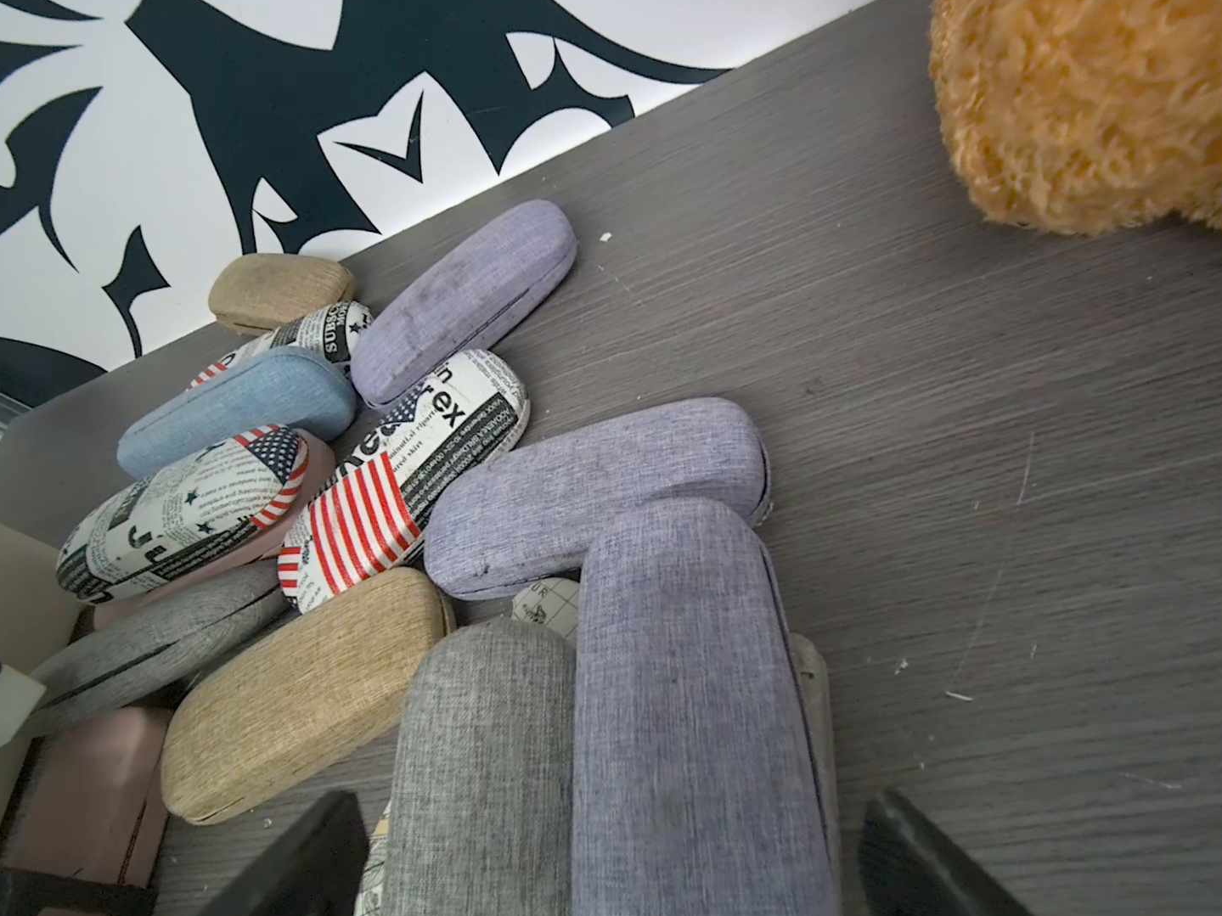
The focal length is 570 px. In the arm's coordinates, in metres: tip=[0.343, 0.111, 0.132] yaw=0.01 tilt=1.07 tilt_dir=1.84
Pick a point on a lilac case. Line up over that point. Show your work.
Lilac case: at (681, 727)
Going straight down, the gripper lands at: (716, 831)
Gap right in the image ≈ -0.008 m
Gap up in the image ≈ 0.023 m
Image right, in the arm's axes = (cos(yaw), sin(yaw)) = (cos(0.01), sin(0.01)) = (1.000, 0.010)
Image up, in the arm's axes = (-sin(yaw), cos(yaw)) = (-0.010, 1.000)
Move = gap right · image right + gap up · image up = -0.008 · (1.000, 0.010) + 0.023 · (-0.010, 1.000) = (-0.008, 0.023) m
New position = tip + move = (0.343, 0.111) + (-0.008, 0.023) = (0.335, 0.134) m
Distance to move = √((-0.008)² + 0.023²) = 0.024 m
Lined up before moving (within 0.02 m)? 0.024 ≥ 0.02, so no
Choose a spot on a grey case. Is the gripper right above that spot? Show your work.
Grey case: at (487, 770)
Going straight down, the gripper lands at: (716, 831)
Gap right in the image ≈ -0.064 m
Gap up in the image ≈ 0.016 m
Image right, in the arm's axes = (cos(yaw), sin(yaw)) = (cos(0.01), sin(0.01)) = (1.000, 0.010)
Image up, in the arm's axes = (-sin(yaw), cos(yaw)) = (-0.010, 1.000)
Move = gap right · image right + gap up · image up = -0.064 · (1.000, 0.010) + 0.016 · (-0.010, 1.000) = (-0.064, 0.015) m
New position = tip + move = (0.343, 0.111) + (-0.064, 0.015) = (0.279, 0.126) m
Distance to move = √((-0.064)² + 0.015²) = 0.066 m
Lined up (within 0.02 m)? 0.066 ≥ 0.02, so no
